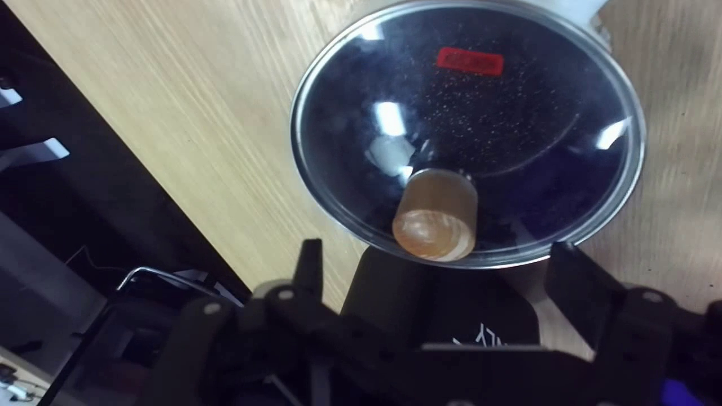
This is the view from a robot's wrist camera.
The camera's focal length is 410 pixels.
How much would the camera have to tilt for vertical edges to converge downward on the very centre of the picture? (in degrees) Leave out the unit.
48
